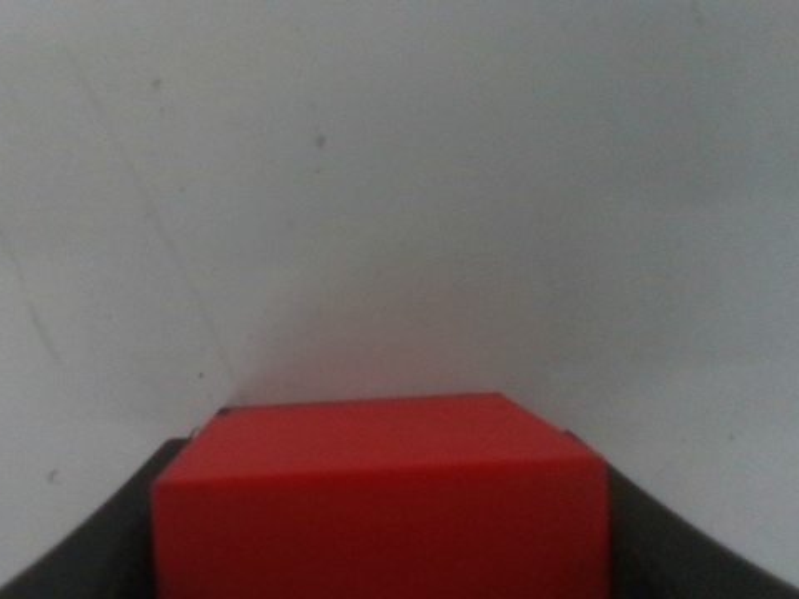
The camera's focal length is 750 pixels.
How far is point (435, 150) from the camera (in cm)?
14.0
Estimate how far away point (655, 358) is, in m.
0.14
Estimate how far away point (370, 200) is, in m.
0.14
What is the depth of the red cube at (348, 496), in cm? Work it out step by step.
Physical size ≈ 5.5 cm
Opposite edges: (153, 496), (606, 496)
Apparent size = 606 − 153 = 453 px
Distance from the camera = focal length × physical size ÷ apparent size = 750 × 5.5 ÷ 453 = 9.1 cm
